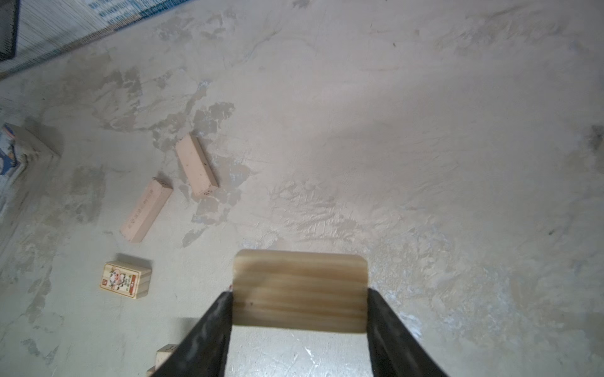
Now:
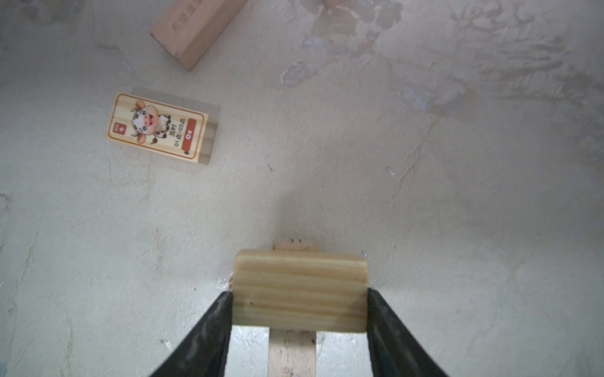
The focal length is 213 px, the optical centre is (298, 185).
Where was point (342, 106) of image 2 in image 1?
[211, 255]
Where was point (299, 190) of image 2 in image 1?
[190, 309]
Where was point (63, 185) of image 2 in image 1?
[85, 310]
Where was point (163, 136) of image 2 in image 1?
[122, 285]
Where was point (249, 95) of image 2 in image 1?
[167, 252]
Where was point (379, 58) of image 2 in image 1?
[230, 223]
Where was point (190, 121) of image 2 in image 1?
[133, 276]
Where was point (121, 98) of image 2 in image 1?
[106, 266]
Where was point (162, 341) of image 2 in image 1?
out of view
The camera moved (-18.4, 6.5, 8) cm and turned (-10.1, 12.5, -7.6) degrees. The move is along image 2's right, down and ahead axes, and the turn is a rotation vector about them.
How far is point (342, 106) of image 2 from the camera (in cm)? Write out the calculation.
In image 1: (211, 255)
Lens distortion: small
Corrected for the turn = (211, 255) rotated by (10.1, -12.5, 7.6) degrees = (148, 205)
Parallax in x = 148 - 342 = -194 px
Pixels from centre = 148 - 298 = -150 px
Depth = (focal length * move right - pixels from centre * move ahead) / parallax = (213 * (-18.4) - (-150) * 8) / (-194) = (-3919.2 - (-1200)) / (-194) = -2719.2 / (-194) = 14.0 cm
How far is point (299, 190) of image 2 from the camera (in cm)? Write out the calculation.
In image 1: (190, 309)
Lens distortion: small, but non-square pixels can throw off triangulation
Depth by eye ≈ 14.0 cm
